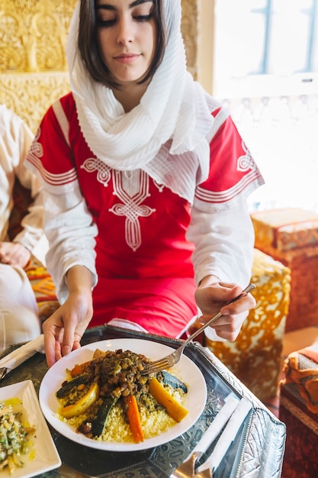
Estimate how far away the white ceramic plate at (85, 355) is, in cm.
87.6
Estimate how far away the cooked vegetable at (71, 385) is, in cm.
86.8
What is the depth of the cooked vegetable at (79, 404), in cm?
80.9
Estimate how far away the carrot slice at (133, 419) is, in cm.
78.9
